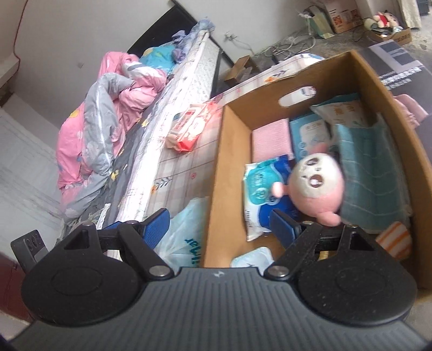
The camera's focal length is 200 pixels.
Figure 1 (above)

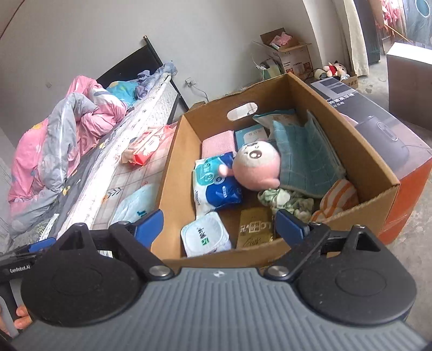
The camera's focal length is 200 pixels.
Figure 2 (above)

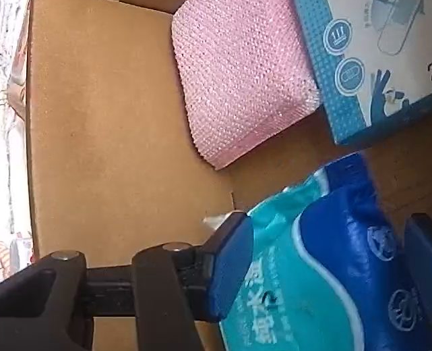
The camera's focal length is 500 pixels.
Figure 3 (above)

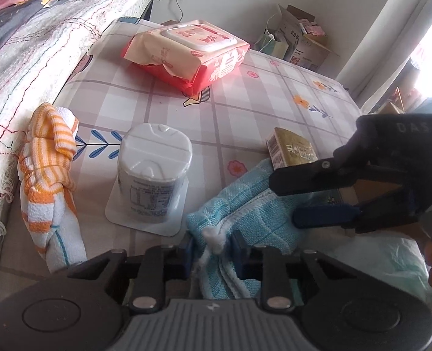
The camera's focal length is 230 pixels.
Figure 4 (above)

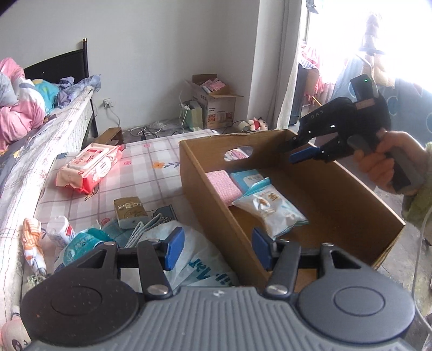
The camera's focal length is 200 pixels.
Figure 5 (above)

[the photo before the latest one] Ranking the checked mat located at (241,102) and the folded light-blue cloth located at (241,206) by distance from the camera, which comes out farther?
The checked mat
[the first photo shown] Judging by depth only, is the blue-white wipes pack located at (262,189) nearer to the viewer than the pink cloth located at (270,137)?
Yes
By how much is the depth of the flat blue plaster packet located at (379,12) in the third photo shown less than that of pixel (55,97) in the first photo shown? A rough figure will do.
2.19 meters
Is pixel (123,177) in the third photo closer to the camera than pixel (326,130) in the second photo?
Yes
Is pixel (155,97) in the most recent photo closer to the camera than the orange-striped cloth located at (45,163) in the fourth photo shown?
No
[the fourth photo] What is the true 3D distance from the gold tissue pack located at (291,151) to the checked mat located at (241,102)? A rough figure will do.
0.12 meters
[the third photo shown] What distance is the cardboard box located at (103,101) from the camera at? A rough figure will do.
0.26 meters
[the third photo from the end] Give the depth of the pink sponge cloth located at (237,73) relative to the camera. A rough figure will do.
0.23 meters
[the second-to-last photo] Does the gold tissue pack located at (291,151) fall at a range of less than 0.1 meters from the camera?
No
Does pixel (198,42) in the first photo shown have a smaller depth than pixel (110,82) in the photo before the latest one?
No
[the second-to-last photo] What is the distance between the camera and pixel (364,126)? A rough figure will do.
0.09 meters
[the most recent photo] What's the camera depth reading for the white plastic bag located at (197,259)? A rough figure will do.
0.22 meters
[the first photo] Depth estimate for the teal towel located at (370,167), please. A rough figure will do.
0.24 meters
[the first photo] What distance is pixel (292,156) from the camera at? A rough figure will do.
0.36 meters
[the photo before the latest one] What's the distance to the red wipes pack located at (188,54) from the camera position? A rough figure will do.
0.24 meters
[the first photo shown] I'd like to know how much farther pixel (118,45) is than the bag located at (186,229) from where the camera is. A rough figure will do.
1.45 meters
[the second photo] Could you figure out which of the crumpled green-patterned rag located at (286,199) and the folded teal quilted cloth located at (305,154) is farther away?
The folded teal quilted cloth
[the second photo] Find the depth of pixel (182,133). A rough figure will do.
0.45 meters
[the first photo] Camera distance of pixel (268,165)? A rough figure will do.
0.35 meters
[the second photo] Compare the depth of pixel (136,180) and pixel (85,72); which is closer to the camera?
Pixel (136,180)
